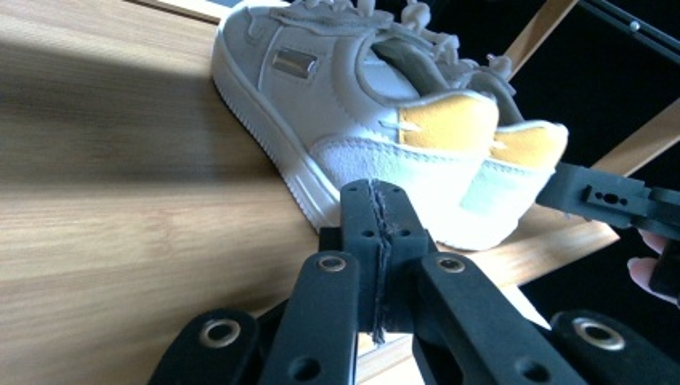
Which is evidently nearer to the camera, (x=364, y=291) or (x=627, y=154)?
(x=364, y=291)

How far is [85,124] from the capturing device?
11.9 cm

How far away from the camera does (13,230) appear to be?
87mm

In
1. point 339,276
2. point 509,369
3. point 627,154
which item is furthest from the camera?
point 627,154

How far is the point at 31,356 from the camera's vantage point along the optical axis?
72 mm

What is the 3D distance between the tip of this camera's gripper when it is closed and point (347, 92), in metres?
0.04

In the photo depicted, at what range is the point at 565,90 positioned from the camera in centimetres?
102.8

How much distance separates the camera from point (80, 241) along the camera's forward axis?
93mm

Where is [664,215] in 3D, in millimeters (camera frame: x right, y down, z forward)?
(141, 10, 151)

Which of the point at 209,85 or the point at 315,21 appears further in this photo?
the point at 209,85

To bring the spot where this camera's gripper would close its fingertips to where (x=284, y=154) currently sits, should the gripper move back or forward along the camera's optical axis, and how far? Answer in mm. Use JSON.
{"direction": "forward", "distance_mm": 23}

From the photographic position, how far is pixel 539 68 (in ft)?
3.50

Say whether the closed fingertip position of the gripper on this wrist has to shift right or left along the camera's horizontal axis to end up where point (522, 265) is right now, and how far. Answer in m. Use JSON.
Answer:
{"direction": "right", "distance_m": 0.090}

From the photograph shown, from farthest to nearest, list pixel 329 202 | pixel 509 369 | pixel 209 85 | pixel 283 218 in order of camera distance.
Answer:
1. pixel 209 85
2. pixel 283 218
3. pixel 329 202
4. pixel 509 369

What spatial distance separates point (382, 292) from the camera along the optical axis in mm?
80

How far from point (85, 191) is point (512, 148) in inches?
5.86

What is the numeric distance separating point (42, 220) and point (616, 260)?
3.814ft

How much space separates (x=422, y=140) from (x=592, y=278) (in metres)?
1.11

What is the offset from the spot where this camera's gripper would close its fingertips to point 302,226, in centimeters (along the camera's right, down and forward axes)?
(-2.4, 0.6, 2.0)

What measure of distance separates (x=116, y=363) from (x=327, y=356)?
0.190 ft

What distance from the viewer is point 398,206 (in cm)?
8.7

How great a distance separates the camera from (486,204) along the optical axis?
0.486 feet

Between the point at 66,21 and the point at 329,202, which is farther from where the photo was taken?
the point at 66,21

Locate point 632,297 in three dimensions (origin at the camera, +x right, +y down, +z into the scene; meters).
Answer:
(0.761, 0.273, 0.898)

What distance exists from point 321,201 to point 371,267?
0.04 m

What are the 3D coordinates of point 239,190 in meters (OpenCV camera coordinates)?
(-0.038, -0.001, 0.133)
